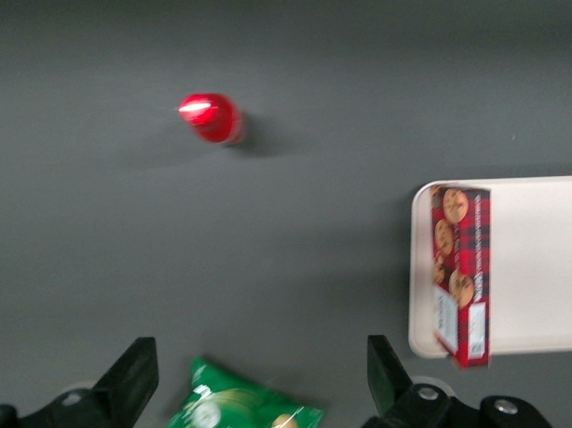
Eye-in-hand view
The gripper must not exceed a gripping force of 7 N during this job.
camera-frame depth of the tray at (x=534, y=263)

0.522m

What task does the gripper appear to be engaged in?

The gripper appears to be handling packaged items, possibly to place them on the tray.

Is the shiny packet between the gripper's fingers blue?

No, the packet is green.

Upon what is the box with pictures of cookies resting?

The box is resting on a pale, cream-coloured tray.

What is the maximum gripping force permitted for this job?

The maximum permitted gripping force is 7 N.

